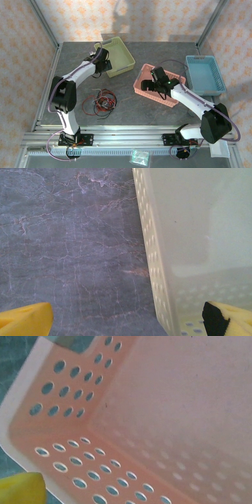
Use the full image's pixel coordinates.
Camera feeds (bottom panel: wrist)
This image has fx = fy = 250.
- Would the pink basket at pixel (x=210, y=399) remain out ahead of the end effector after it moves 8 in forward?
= no
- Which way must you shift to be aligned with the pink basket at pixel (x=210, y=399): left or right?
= right
